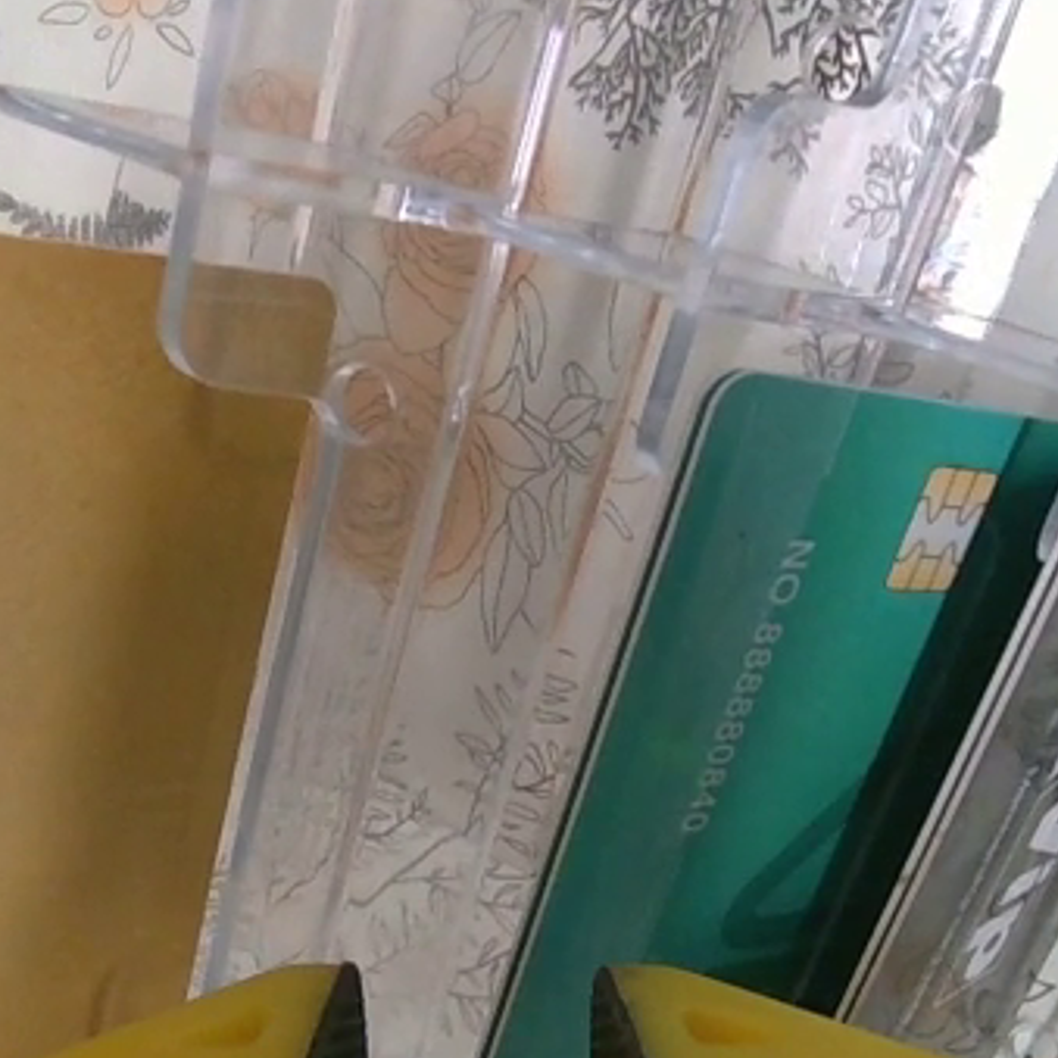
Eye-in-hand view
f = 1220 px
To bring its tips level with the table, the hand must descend 8.1 centimetres.
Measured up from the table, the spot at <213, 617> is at 7.5 centimetres.
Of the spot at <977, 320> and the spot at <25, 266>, the spot at <977, 320> is lower.
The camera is 15.2 centimetres above the table.
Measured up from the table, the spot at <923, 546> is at 4.9 centimetres.
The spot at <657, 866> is 6.1 centimetres above the table.
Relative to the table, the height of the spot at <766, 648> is 5.9 centimetres.
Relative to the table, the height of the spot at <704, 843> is 5.8 centimetres.
